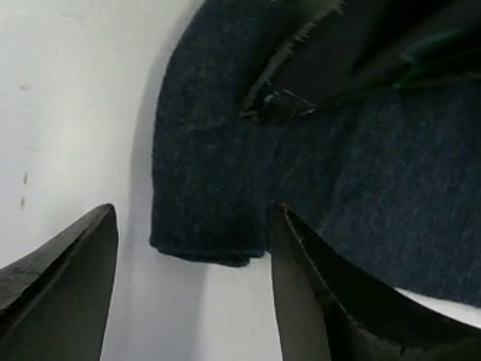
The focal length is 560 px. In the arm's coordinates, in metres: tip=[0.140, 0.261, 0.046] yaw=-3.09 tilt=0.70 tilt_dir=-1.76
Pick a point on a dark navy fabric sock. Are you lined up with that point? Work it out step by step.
Dark navy fabric sock: at (480, 194)
Where the gripper would land if lowered straight down: (177, 188)
Offset right in the picture ~ 0.115 m
Offset up in the picture ~ -0.011 m
Picture right, in the arm's axes = (cos(yaw), sin(yaw)) = (cos(-3.09), sin(-3.09)) = (-0.999, -0.052)
Picture up, in the arm's axes = (-sin(yaw), cos(yaw)) = (0.052, -0.999)
Move = offset right * picture right + offset up * picture up = 0.115 * (-0.999, -0.052) + (-0.011) * (0.052, -0.999) = (-0.115, 0.005) m
Goal = tip + move = (0.140, 0.261) + (-0.115, 0.005) = (0.025, 0.266) m
Length of the move = sqrt((-0.115)**2 + 0.005**2) = 0.115 m
Lined up (within 0.02 m)? 0.115 >= 0.02, so no
